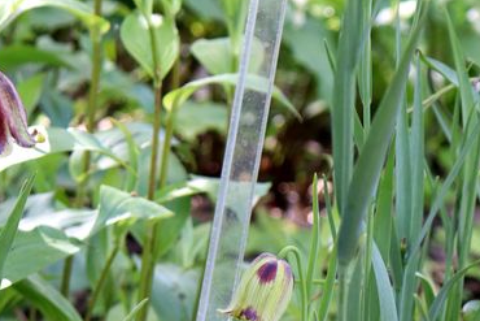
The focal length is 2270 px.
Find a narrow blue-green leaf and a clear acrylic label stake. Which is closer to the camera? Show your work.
Narrow blue-green leaf: pixel (375, 150), depth ≈ 69.8 cm
Clear acrylic label stake: pixel (235, 196), depth ≈ 88.9 cm
Comparison: 69.8 < 88.9
Closer to the camera: narrow blue-green leaf
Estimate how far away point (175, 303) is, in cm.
106.8
